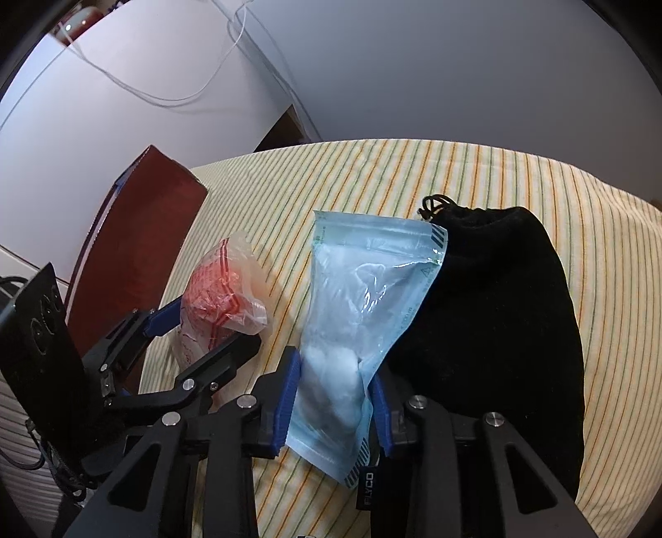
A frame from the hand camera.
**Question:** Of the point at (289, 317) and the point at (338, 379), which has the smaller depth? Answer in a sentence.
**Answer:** The point at (338, 379) is closest.

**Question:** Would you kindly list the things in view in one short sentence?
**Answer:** I can see a black drawstring bag, a light blue zip packet, a clear plastic bag with something red, a reddish-brown object, a white cable, striped fabric and black gripper parts.

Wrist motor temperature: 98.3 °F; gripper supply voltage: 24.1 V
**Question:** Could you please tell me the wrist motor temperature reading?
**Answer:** The wrist motor temperature is 98.3 °F.

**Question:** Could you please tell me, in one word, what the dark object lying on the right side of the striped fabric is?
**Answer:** Pouch

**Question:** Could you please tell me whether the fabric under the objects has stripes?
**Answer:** Yes, it is striped.

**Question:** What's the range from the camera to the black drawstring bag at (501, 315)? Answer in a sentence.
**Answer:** It's about 8 cm away.

